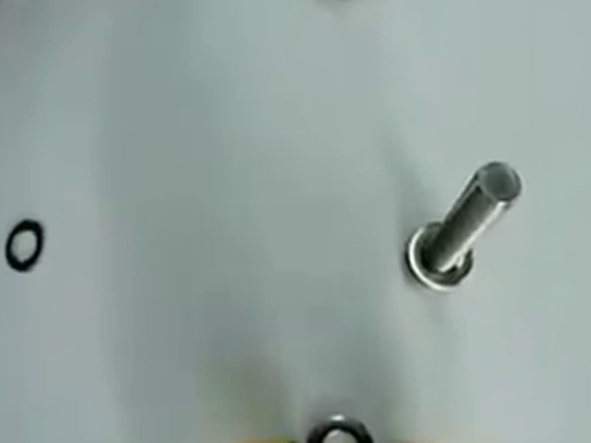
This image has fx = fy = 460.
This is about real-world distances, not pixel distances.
> How far are the spot at pixel (321, 243) and the spot at pixel (227, 241) from each other?
approx 0.029m
> Is the spot at pixel (406, 332) located more distant from the camera compared to the spot at pixel (378, 38)?
no
> What depth does the camera see the spot at pixel (201, 57) at?
Roughly 0.165m.
> From where this photo was taken, how far away is the spot at pixel (227, 241)?
Close to 0.141m.
> which one is more distant the spot at pixel (323, 3) or the spot at pixel (321, 243)
That's the spot at pixel (323, 3).
> i need the depth for the spot at pixel (254, 79)
Roughly 0.160m.
> What distance is there between the spot at pixel (323, 3) and the spot at pixel (254, 79)?
Somewhere around 0.046m.
